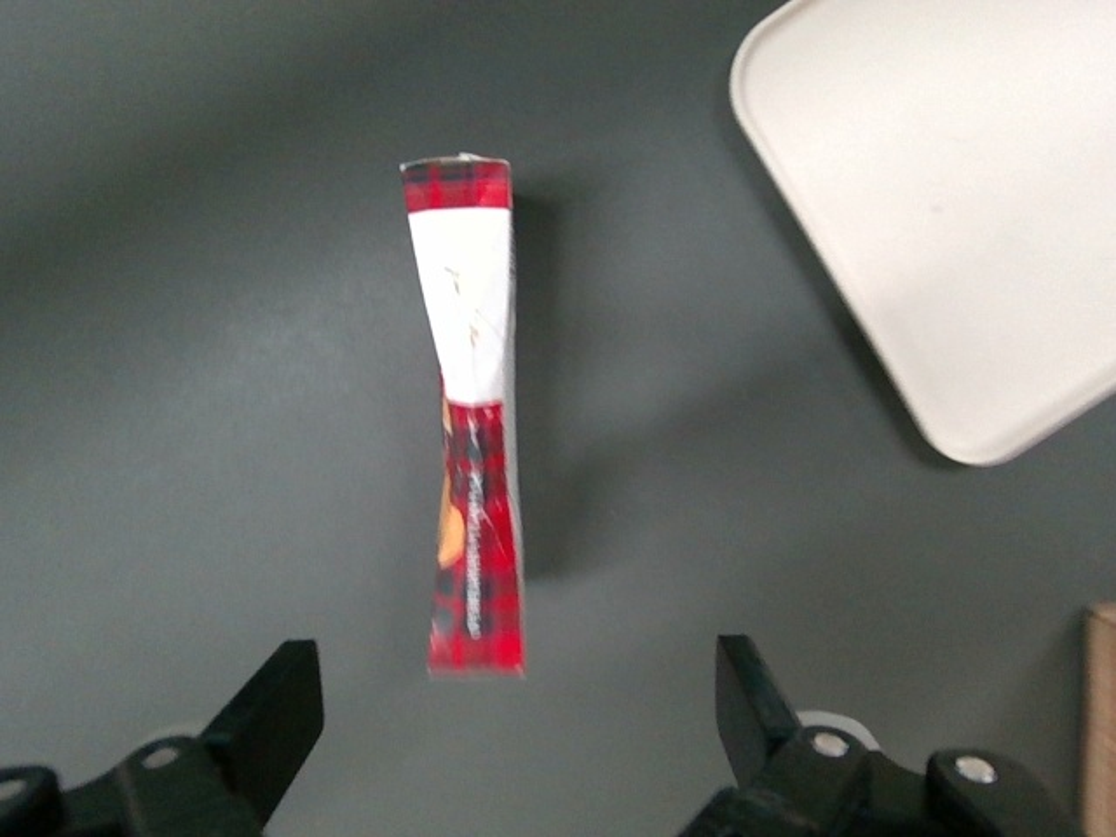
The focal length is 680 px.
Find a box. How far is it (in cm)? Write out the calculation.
Pixel: (473, 419)
Edges: (455, 156), (484, 671)
Apparent span = √((484 − 455)² + (671 − 156)²) = 516 px
True span ≈ 20.6 cm
Depth = focal length × true span ÷ apparent span = 680 × 20.6 ÷ 516 = 27.1 cm
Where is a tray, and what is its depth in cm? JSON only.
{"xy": [949, 192], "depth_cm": 35.1}
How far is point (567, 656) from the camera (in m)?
0.396
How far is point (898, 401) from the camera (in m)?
0.375
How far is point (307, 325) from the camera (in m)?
0.356
